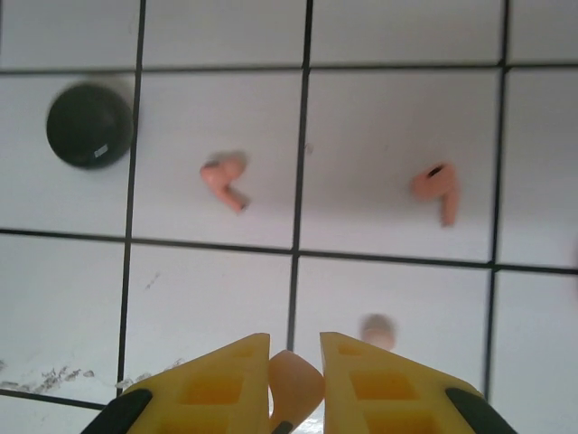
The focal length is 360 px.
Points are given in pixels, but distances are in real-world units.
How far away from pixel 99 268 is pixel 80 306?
26 millimetres

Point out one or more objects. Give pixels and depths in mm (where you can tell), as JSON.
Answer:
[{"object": "pale pink earbud", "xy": [291, 389]}, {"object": "counter", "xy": [406, 108], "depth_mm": 184}]

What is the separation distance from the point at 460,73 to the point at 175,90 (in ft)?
0.508

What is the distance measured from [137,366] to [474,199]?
20.7cm

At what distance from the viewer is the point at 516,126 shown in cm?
17.6

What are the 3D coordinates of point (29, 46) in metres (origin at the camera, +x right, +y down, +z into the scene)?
(-0.163, -0.109, 0.222)

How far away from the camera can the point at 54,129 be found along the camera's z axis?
0.644 feet

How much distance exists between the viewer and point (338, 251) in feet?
0.620

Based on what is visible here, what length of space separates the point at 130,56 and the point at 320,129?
0.123 meters

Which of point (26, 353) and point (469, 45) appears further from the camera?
point (26, 353)

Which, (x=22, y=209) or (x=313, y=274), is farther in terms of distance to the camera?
(x=22, y=209)

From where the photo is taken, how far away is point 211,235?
20.0 centimetres

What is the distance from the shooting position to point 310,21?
0.193 m

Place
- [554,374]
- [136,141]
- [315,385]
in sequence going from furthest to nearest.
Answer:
[136,141], [554,374], [315,385]

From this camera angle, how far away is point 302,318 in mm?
191

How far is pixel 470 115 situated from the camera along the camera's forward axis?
7.06 inches

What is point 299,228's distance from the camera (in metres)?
0.192

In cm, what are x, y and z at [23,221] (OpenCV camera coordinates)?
(-16.6, 0.0, 22.1)
